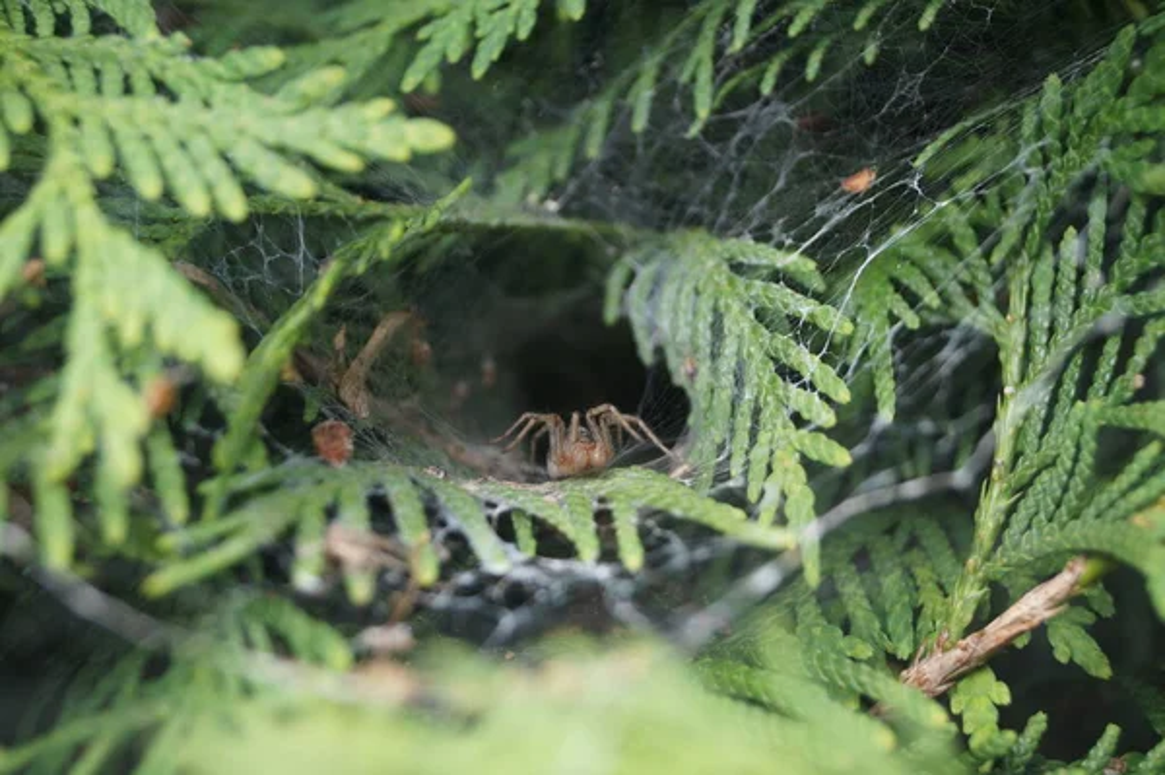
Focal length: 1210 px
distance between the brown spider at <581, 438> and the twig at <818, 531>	4.3 cm
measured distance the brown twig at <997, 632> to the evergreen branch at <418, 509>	6.5 cm
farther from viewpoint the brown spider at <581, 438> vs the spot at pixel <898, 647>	the brown spider at <581, 438>
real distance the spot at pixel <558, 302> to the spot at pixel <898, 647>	10.6 cm
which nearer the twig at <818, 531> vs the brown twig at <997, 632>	the brown twig
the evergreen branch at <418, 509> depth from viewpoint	12.6 cm
